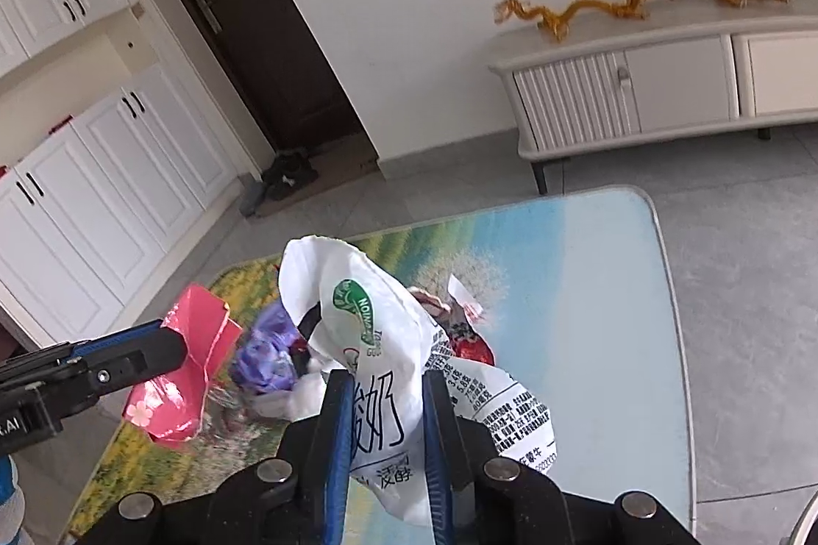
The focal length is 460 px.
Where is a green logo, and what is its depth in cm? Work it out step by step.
Location: (349, 296)
Edges: (338, 284), (374, 329)
Size in the image = √((374 − 338)² + (329 − 284)²) = 58 px
True size ≈ 1.4 cm
Depth = focal length × true size / size in the image = 460 × 1.4 / 58 = 11.1 cm
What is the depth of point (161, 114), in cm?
210.5
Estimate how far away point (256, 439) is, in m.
0.365
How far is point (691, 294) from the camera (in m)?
0.760
